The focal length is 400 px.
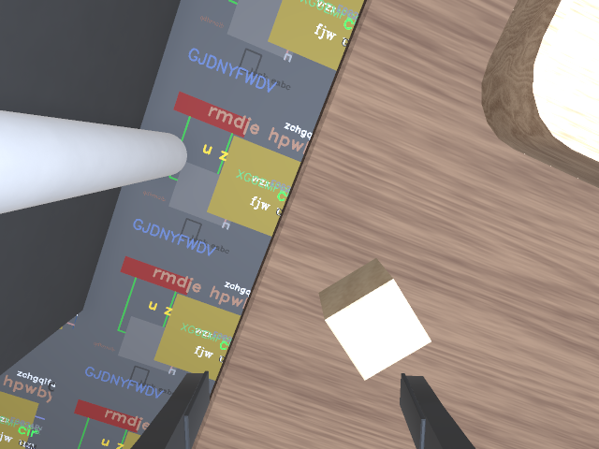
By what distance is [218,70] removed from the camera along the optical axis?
32.11 inches

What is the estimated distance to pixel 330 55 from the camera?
81.7cm

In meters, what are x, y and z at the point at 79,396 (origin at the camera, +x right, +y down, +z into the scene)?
(-0.524, 0.408, 0.942)

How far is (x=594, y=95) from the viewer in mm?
178

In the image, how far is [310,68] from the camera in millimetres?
820

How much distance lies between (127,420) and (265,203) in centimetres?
62.8

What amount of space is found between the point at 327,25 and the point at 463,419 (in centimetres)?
78.4

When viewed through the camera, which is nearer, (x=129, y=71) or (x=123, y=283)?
(x=129, y=71)

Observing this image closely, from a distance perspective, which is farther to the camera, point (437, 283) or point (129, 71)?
point (129, 71)

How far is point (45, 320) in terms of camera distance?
28.78 inches

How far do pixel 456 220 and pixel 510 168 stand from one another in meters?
0.034

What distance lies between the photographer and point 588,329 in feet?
0.664

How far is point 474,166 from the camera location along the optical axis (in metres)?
0.185

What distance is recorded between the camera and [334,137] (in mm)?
181

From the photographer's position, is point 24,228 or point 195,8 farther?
point 195,8

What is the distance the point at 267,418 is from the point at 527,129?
0.182 meters

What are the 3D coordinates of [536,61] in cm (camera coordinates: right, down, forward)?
(8.4, -5.8, 14.0)
